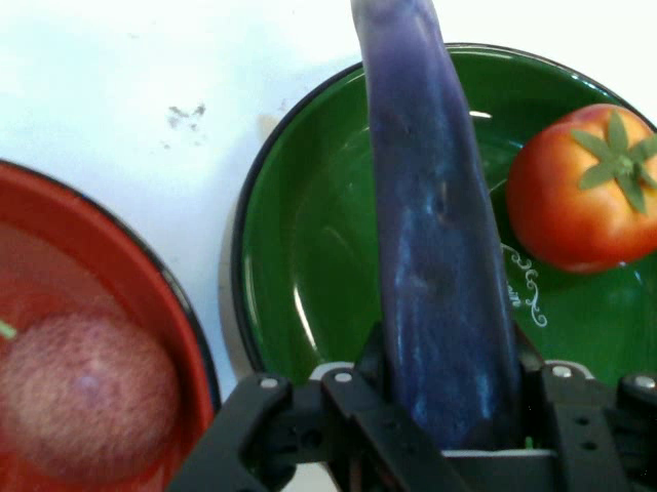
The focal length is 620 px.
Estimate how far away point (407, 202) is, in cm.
16.6
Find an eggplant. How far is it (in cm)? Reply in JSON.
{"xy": [448, 322], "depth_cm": 15.3}
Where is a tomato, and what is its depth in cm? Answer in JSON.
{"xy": [585, 219], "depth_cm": 25.0}
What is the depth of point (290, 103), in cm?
32.0
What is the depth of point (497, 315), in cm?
15.3
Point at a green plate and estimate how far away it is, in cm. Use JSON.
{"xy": [304, 274], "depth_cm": 28.7}
